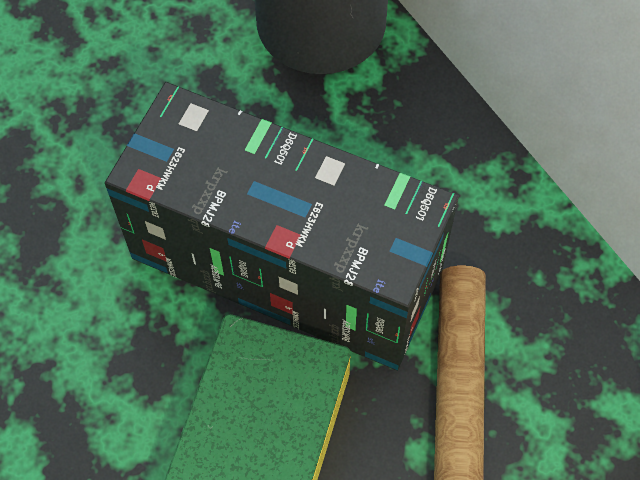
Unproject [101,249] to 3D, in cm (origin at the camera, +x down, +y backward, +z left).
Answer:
(0.5, -65.4, 12.4)

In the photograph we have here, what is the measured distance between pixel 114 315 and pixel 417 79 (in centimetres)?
23.2

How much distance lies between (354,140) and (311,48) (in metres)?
0.060

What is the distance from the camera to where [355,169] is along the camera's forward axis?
22.48 inches

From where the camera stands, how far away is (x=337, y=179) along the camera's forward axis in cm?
56.8

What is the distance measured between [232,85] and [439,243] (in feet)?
0.661

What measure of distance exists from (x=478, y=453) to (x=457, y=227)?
13.9cm

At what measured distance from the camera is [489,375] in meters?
0.621

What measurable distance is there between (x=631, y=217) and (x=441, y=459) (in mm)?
165

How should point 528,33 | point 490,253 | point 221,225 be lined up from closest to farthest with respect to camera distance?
point 221,225
point 528,33
point 490,253

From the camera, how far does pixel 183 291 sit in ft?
2.109

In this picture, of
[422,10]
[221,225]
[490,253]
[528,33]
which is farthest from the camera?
[422,10]

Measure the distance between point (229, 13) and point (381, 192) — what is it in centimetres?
21.8

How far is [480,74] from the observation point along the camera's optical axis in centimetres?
68.3

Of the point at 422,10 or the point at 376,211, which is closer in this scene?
the point at 376,211

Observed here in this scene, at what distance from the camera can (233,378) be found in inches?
22.93

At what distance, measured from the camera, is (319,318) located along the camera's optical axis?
1.980 ft

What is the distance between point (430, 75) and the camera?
2.310 feet

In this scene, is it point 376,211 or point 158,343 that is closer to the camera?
point 376,211

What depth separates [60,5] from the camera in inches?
28.66

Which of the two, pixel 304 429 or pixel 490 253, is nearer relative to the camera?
pixel 304 429

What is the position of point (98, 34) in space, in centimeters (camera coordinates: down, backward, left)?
(-12.8, -71.8, 13.8)

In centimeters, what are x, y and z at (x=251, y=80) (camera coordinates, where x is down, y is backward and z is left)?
(-9.7, -70.3, 4.2)
